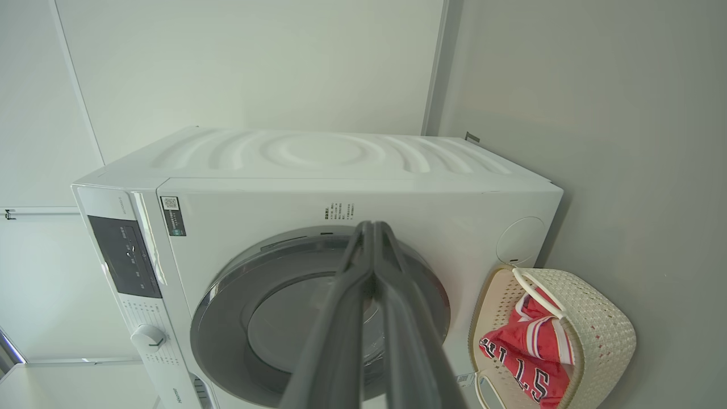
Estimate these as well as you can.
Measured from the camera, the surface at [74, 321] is 102.2 centimeters away.
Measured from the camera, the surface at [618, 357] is 35.8 centimeters away.
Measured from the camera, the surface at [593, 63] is 44.0 centimeters away.
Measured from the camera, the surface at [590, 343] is 34.2 centimeters away.
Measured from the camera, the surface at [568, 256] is 47.9 centimeters away.
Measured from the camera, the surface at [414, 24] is 82.1 centimeters away.
